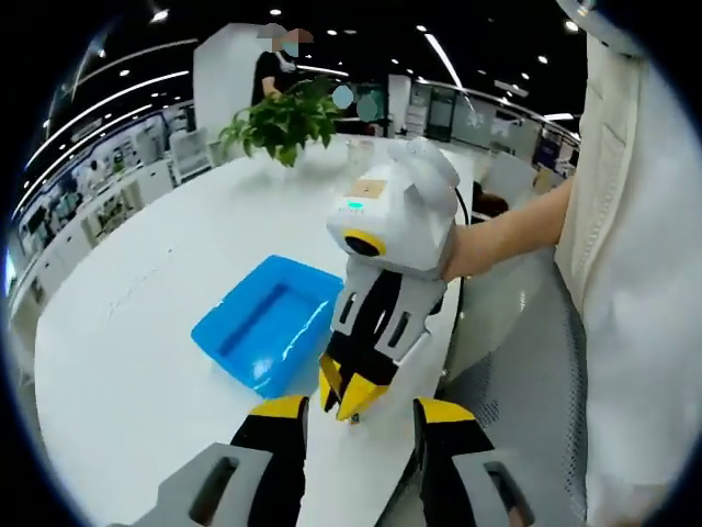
**what is distance between the plant at (280, 120) and point (477, 206)
1. 91.5 centimetres
2. 139.2 centimetres**
1

**what is distance between point (542, 418) and point (455, 253)
1. 3.9 centimetres
2. 18.0 centimetres
3. 38.7 centimetres
4. 8.4 centimetres**
2

**what is distance between point (525, 279) and point (411, 430)
1. 97.1 centimetres
2. 48.6 centimetres
3. 12.2 centimetres
4. 24.3 centimetres**
4

**what is distance between point (444, 209) and point (279, 127)
1. 63.0 centimetres
2. 121.4 centimetres
3. 16.9 centimetres
4. 32.6 centimetres**
1

**Is it point (455, 253) or the plant at (280, 120) that's farther from the camera?
1. the plant at (280, 120)
2. point (455, 253)**
1

